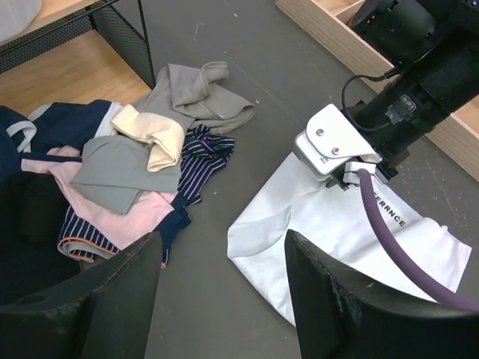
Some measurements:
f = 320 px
Q: How big is the sideways gap from the hand to the cloth seen at column 112, row 177, and which way?
A: I need to move sideways to line up with the cloth seen at column 112, row 177, and the move is 12.4 cm left.
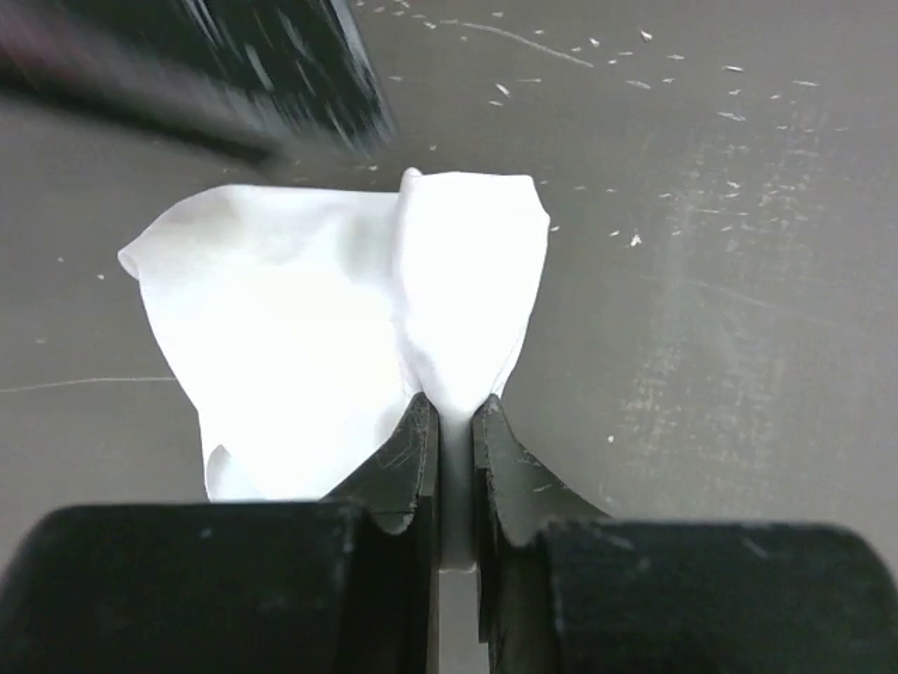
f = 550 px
Q: How big is the sideways gap from the hand to the white cloth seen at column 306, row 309, and which way?
A: I need to move sideways to line up with the white cloth, and the move is 4.4 cm left.
